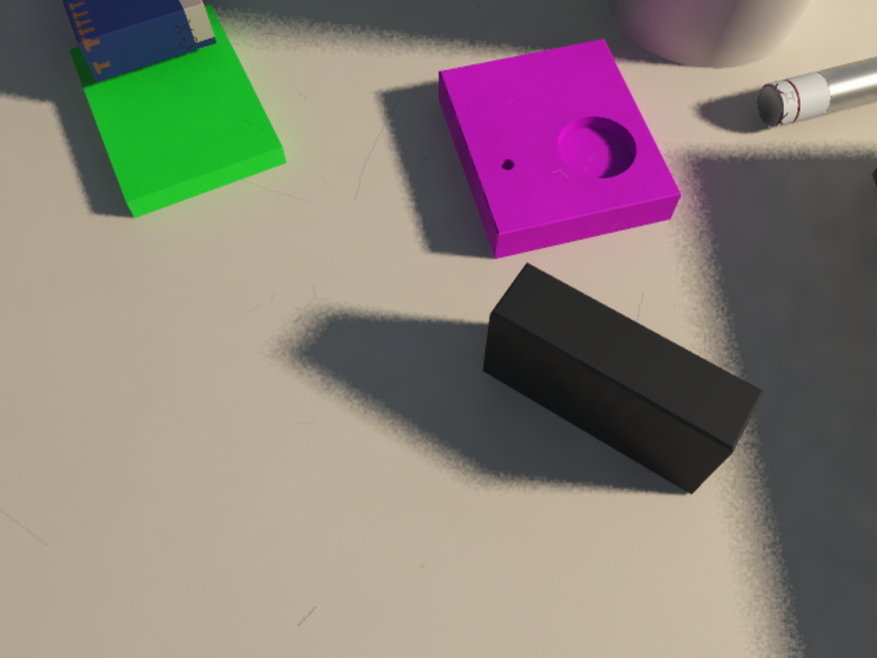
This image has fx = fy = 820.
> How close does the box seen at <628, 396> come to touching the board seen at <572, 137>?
23 mm.
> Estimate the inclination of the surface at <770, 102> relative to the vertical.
0 deg.
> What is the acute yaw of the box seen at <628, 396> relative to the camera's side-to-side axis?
33 deg.
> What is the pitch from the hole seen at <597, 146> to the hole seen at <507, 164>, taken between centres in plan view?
29 mm.
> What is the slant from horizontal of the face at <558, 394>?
90 deg.
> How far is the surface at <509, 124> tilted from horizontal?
0 deg.
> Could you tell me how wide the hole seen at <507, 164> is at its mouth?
4 mm.
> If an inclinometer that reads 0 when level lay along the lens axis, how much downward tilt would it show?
62 deg.
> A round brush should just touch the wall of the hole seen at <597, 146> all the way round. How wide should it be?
24 mm.
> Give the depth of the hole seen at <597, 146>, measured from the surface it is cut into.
5 mm.
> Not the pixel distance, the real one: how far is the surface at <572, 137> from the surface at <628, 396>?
101 mm.
